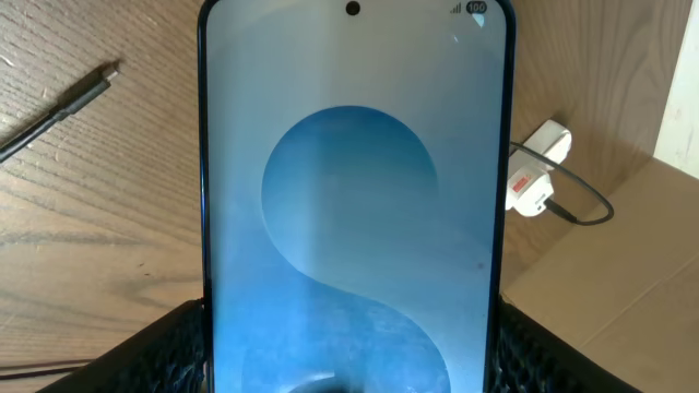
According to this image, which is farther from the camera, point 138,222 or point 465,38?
point 138,222

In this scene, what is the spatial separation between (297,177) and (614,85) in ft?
1.710

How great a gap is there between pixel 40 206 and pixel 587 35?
46.7 centimetres

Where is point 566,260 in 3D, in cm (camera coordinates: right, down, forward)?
(43.3, 12.9, 71.2)

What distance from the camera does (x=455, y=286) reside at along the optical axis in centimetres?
8.7

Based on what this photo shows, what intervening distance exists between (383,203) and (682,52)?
2.074 feet

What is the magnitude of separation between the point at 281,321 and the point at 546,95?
1.298ft

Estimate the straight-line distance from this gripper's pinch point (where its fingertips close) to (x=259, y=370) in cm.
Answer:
2.8

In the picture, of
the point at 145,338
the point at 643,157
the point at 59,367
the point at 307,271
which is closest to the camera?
the point at 145,338

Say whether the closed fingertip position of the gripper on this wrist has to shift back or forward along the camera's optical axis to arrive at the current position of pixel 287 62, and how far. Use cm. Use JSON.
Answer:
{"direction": "back", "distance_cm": 1.8}

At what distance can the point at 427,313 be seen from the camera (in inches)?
3.52

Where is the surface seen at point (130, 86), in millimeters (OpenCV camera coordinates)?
(-114, -57, 180)

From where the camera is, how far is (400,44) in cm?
7.7

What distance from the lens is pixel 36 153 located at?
0.178 metres

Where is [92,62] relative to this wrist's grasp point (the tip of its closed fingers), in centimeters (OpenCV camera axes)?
(-12.2, -9.7, 7.1)

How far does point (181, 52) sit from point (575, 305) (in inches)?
30.09

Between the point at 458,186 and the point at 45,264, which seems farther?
the point at 45,264

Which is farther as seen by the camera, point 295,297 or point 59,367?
point 59,367

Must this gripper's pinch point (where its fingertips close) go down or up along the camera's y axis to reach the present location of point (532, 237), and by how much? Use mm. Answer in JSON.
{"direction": "down", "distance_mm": 42}

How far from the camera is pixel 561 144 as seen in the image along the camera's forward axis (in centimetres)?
41.0

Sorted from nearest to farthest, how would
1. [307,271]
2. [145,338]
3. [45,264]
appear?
[145,338], [307,271], [45,264]

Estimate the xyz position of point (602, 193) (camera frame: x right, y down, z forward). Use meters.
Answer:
(0.501, -0.006, 0.704)

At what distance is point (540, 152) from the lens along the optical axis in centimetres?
40.7

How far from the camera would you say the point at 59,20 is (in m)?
0.151

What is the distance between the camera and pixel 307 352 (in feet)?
0.314

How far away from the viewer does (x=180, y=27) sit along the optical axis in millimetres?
175
